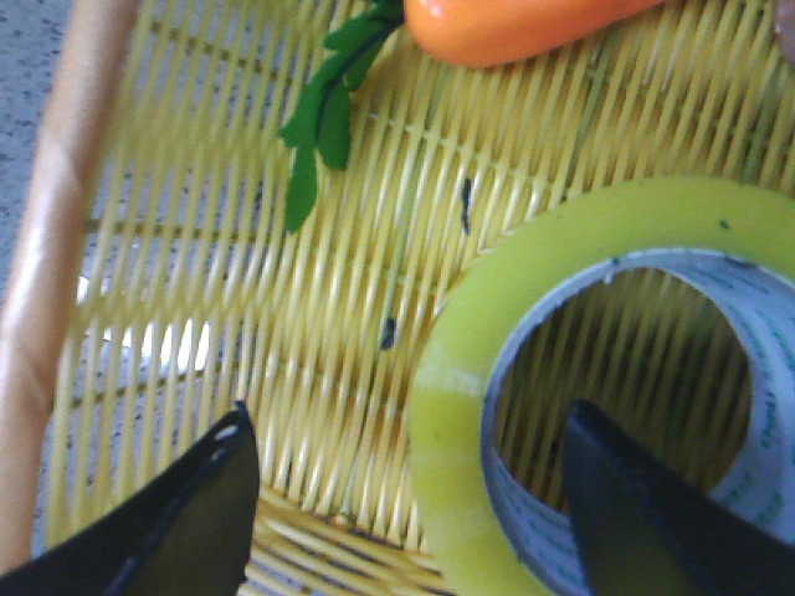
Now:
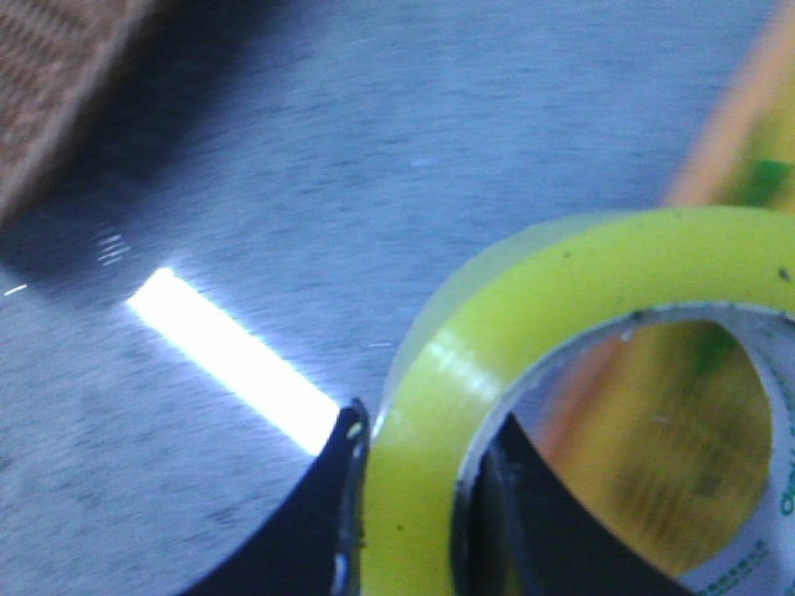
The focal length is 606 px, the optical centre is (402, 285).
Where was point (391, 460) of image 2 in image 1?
moved
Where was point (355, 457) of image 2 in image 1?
on the gripper
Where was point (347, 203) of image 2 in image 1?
out of view
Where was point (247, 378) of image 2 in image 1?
out of view
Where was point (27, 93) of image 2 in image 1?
out of view
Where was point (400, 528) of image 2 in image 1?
moved
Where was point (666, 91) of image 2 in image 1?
out of view
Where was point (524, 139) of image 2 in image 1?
out of view
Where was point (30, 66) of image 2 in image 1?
out of view
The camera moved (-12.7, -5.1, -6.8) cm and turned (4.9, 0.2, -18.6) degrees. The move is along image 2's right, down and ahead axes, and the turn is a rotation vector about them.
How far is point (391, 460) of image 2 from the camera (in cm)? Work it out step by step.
Match in image 1: it moved, so can't triangulate
Depth by eye ≈ 9.5 cm
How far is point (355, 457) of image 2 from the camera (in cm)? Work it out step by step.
Match in image 1: it moves with the camera, so can't triangulate
Depth by eye ≈ 9.2 cm
